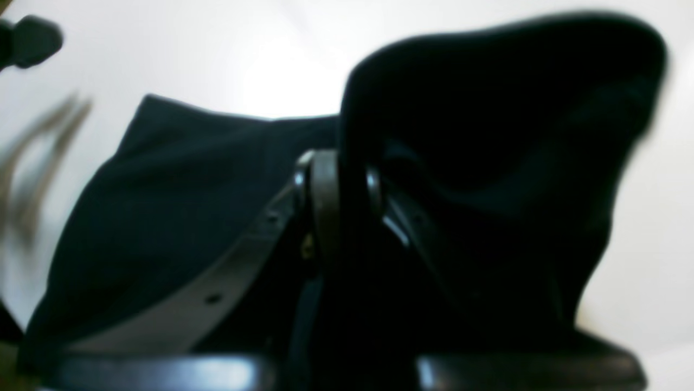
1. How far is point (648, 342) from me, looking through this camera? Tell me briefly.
About 188 mm from the camera.
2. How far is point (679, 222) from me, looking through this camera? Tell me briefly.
About 211 mm from the camera.
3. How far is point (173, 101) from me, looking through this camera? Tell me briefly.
About 266 mm from the camera.
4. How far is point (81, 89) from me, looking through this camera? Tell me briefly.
About 281 mm from the camera.
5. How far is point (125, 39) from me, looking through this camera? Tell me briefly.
About 300 mm from the camera.
